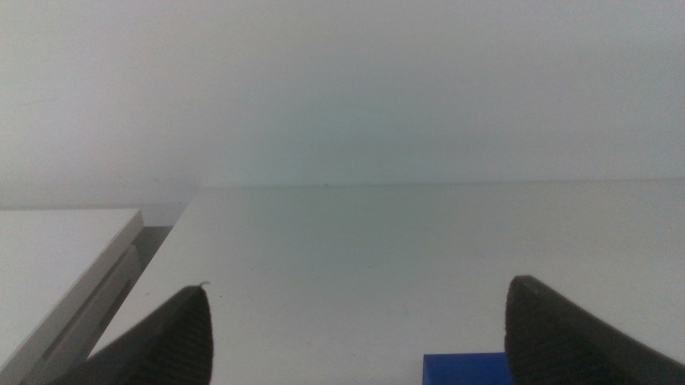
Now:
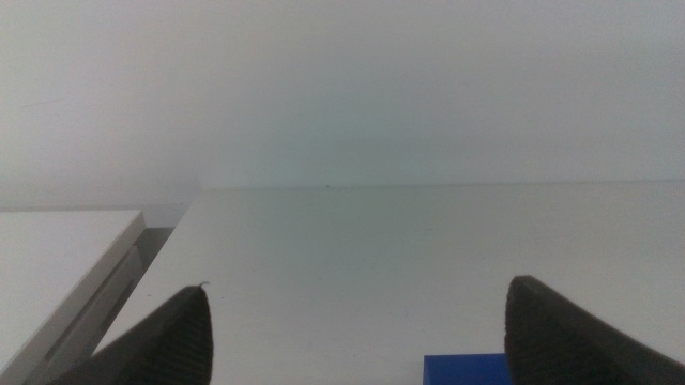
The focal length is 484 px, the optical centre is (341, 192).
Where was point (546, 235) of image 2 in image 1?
[546, 234]
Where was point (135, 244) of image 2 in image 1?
[133, 243]
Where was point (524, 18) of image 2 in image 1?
[524, 16]
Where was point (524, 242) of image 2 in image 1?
[524, 241]
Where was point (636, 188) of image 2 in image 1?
[636, 187]
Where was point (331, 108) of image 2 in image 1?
[330, 106]
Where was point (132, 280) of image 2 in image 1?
[130, 279]
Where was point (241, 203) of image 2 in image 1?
[240, 202]
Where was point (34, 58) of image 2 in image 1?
[32, 56]
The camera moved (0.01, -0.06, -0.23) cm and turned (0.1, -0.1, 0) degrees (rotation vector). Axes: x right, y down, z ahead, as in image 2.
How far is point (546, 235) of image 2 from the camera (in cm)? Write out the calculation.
Same point in image 1: (546, 234)
Lens distortion: small
Without the rotation = (546, 234) rotated by (-0.1, 0.1, 0) degrees = (547, 235)
Disparity in x = 547 - 546 = 1 px, too small to triangulate
Depth by eye ≈ 52.6 cm
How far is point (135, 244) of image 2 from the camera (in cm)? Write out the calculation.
Same point in image 1: (133, 243)
Lens distortion: small
Without the rotation = (133, 243) rotated by (-0.1, 0.1, 0) degrees = (134, 244)
Disparity in x = 134 - 135 = -1 px, too small to triangulate
Depth by eye ≈ 57.5 cm
